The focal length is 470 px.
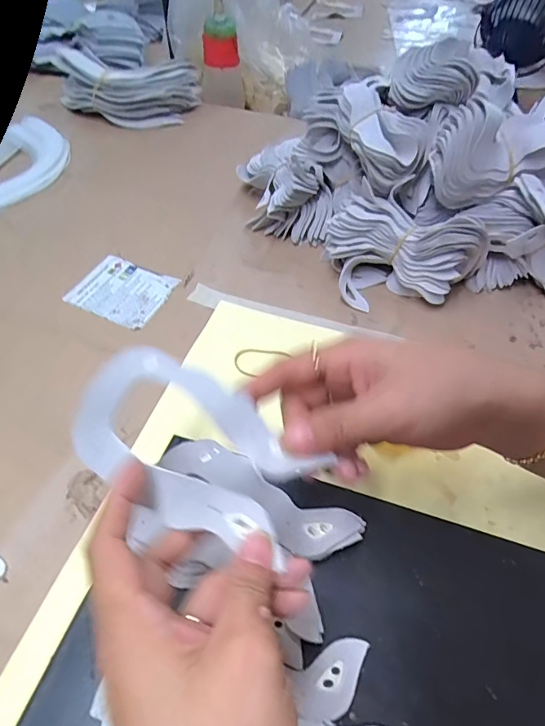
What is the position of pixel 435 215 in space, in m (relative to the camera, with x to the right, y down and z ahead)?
(0.160, -0.144, 0.460)

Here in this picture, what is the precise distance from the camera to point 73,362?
40.9 centimetres

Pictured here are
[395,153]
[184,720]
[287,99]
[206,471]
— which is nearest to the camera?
[184,720]

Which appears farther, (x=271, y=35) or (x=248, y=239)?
(x=271, y=35)

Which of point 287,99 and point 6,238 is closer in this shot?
point 6,238

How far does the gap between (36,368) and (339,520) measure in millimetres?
287

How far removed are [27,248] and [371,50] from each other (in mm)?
834

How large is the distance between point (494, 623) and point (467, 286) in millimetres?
306

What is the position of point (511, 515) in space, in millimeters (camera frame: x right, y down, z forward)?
(169, 108, 332)

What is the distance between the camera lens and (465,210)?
44.7 cm

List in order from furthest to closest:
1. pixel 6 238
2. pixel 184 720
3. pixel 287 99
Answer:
pixel 287 99 → pixel 6 238 → pixel 184 720

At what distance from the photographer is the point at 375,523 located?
0.986ft

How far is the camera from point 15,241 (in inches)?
19.60

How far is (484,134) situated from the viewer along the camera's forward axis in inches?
14.80

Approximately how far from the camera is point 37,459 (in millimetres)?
350

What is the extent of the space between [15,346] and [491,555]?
410 millimetres

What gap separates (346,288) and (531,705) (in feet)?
1.085

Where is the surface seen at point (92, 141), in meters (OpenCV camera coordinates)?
(-0.240, -0.295, 0.625)

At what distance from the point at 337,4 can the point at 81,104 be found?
28.95 inches

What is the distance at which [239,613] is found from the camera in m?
0.168

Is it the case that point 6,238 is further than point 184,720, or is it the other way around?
point 6,238

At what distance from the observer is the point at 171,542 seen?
216mm

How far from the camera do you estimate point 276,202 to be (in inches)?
18.47
